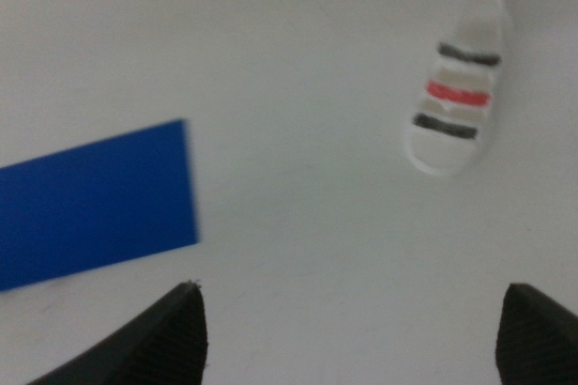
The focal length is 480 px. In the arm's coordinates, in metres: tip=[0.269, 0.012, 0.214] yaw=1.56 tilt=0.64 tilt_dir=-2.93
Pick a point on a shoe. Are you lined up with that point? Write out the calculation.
Shoe: at (454, 105)
Going straight down, the gripper lands at: (386, 329)
Gap right in the image ≈ 0.049 m
Gap up in the image ≈ 0.133 m
Image right, in the arm's axes = (cos(yaw), sin(yaw)) = (cos(1.56), sin(1.56)) = (0.011, 1.000)
Image up, in the arm's axes = (-sin(yaw), cos(yaw)) = (-1.000, 0.011)
Move = gap right × image right + gap up × image up = 0.049 × (0.011, 1.000) + 0.133 × (-1.000, 0.011) = (-0.132, 0.050) m
Goal = tip + move = (0.269, 0.012) + (-0.132, 0.050) = (0.137, 0.062) m
Length of the move = √((-0.132)² + 0.050²) = 0.141 m
Lined up (within 0.02 m)? 0.141 ≥ 0.02, so no
